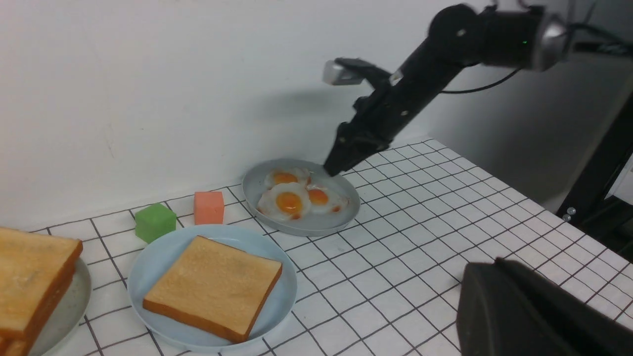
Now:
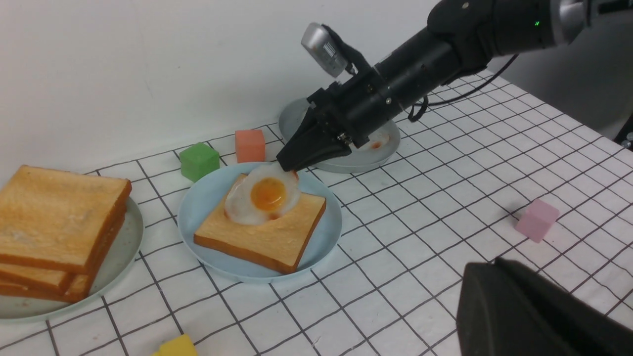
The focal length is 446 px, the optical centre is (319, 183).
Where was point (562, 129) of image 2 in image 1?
[509, 201]
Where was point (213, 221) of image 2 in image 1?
[164, 285]
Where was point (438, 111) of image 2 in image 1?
[394, 179]
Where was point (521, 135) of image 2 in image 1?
[471, 206]
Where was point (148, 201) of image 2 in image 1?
[98, 262]
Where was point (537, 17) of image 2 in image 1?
moved
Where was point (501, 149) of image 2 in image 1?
[452, 218]
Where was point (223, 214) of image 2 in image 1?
[176, 277]
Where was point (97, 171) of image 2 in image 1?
[47, 229]
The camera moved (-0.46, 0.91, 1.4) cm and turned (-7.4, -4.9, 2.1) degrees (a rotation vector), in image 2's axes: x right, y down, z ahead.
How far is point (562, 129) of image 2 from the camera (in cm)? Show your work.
Same point in image 1: (509, 201)
Lens distortion: small
Without the rotation = (509, 201) rotated by (7.4, 4.9, -2.1) degrees = (556, 135)
Disparity in x = 556 − 562 = -6 px, too small to triangulate
Estimated depth ≈ 83.0 cm
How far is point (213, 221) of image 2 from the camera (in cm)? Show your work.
Same point in image 1: (164, 285)
Lens distortion: small
Without the rotation = (164, 285) rotated by (7.4, 4.9, -2.1) degrees = (211, 229)
Disparity in y = 229 − 221 = 8 px, too small to triangulate
Estimated depth ≈ 50.1 cm
